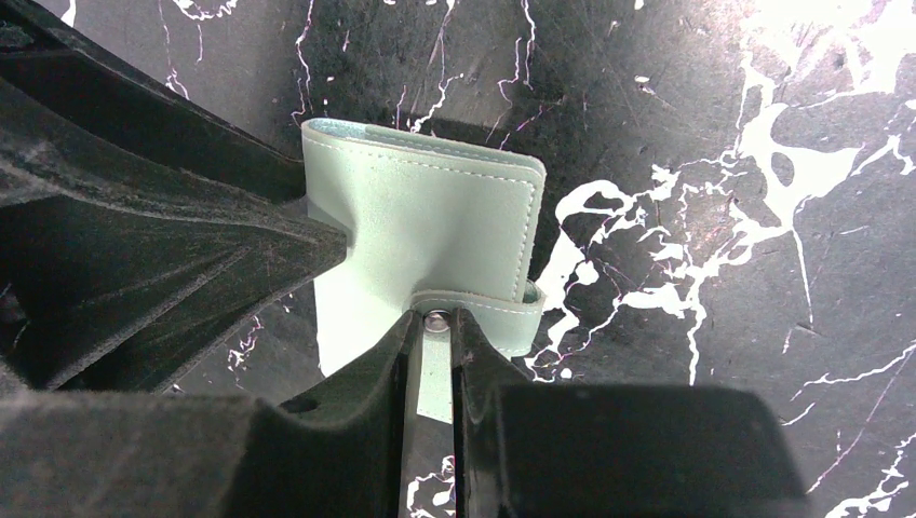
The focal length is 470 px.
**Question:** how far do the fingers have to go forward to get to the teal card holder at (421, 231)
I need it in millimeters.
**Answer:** About 16 millimeters, forward only.

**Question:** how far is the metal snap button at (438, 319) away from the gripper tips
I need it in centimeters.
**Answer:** It measures 0.4 centimeters.

